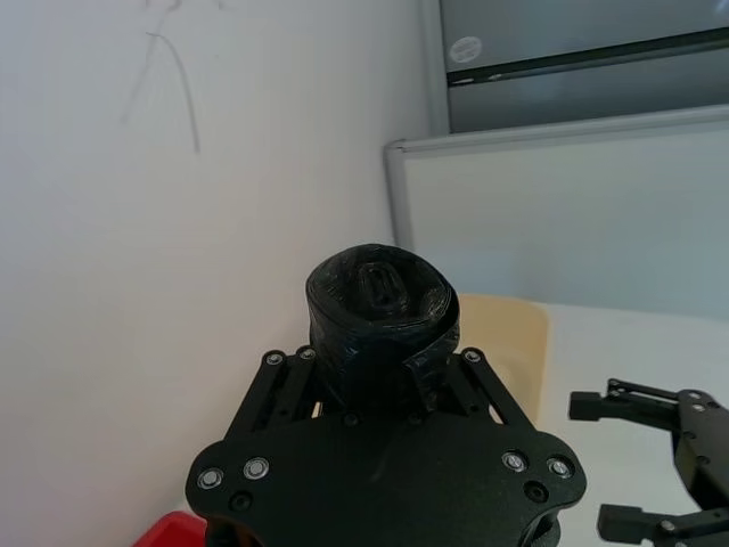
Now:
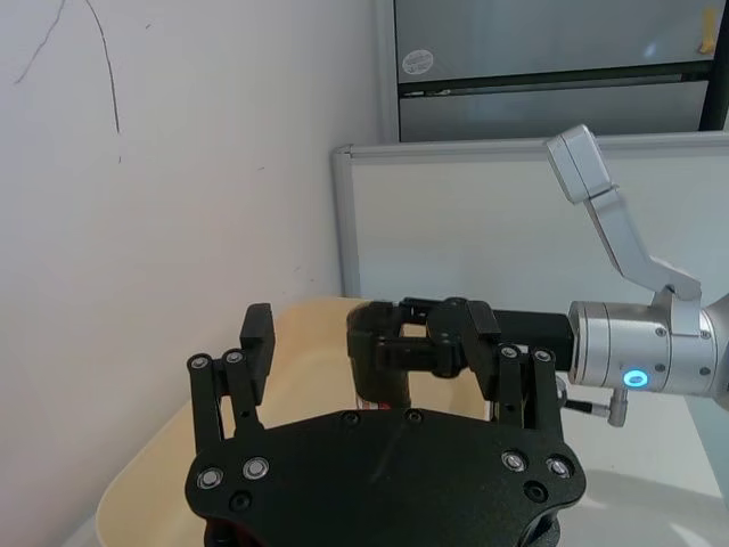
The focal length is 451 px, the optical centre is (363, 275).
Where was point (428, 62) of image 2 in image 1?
[476, 48]
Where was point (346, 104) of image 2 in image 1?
[397, 100]
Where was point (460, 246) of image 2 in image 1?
[514, 234]
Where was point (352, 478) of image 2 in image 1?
on the gripper
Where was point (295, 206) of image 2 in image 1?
[353, 205]
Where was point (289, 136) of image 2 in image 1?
[345, 139]
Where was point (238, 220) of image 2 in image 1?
[303, 223]
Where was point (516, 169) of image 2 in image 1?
[569, 156]
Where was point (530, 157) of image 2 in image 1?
[583, 143]
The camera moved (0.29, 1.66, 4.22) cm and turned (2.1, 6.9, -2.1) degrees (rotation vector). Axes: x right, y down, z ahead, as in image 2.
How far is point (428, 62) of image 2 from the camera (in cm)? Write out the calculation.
Same point in image 1: (476, 48)
Lens distortion: small
Corrected for the turn = (476, 48) rotated by (-2.1, -6.9, 2.1) degrees = (426, 76)
Disparity in y = 76 - 62 = 14 px
Pixels from centre = 76 - 275 = -199 px
Depth = (focal length * move down - pixels from centre * move ahead) / disparity = (451 * 1.66 - (-199) * 4.22) / 14 = (748.66 - (-839.78)) / 14 = 1588.44 / 14 = 113.5 cm
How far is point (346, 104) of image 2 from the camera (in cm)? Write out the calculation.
Same point in image 1: (397, 100)
Lens distortion: small
Corrected for the turn = (397, 100) rotated by (-2.1, -6.9, 2.1) degrees = (349, 120)
Disparity in y = 120 - 104 = 16 px
Pixels from centre = 120 - 275 = -155 px
Depth = (focal length * move down - pixels from centre * move ahead) / disparity = (451 * 1.66 - (-155) * 4.22) / 16 = (748.66 - (-654.1)) / 16 = 1402.76 / 16 = 87.7 cm
